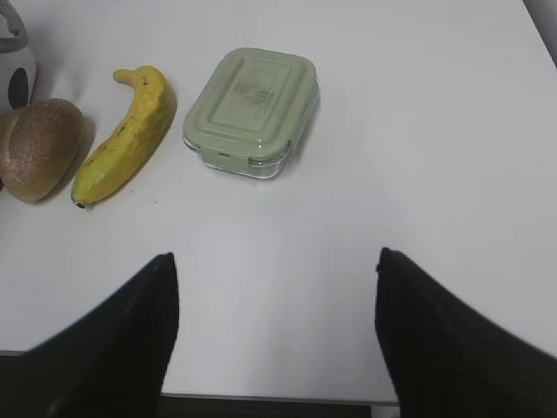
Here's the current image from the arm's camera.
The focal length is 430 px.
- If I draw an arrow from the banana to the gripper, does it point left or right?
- Right.
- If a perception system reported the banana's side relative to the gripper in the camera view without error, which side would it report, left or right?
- Left.
